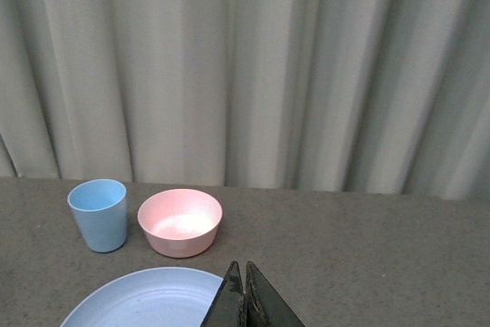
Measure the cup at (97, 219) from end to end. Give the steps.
True size ≈ 10.3 cm
Opposite edges: (97, 179), (97, 252)
Size in pixels = 252 - 179 = 73 px
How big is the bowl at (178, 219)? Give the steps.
True size ≈ 11.2 cm
Opposite edges: (140, 223), (219, 223)
Size in pixels = 219 - 140 = 79 px
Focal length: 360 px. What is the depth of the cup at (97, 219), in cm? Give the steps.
Depth = focal length × true size / size in pixels = 360 × 10.3 / 73 = 50.8 cm
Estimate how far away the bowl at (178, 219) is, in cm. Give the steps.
Depth = focal length × true size / size in pixels = 360 × 11.2 / 79 = 51.0 cm
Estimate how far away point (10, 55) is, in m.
0.544
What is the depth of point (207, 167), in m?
0.639
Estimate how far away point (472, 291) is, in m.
0.439
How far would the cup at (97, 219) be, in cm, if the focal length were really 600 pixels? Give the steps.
Depth = focal length × true size / size in pixels = 600 × 10.3 / 73 = 84.7 cm
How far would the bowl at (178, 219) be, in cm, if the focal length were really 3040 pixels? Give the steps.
Depth = focal length × true size / size in pixels = 3040 × 11.2 / 79 = 431.0 cm
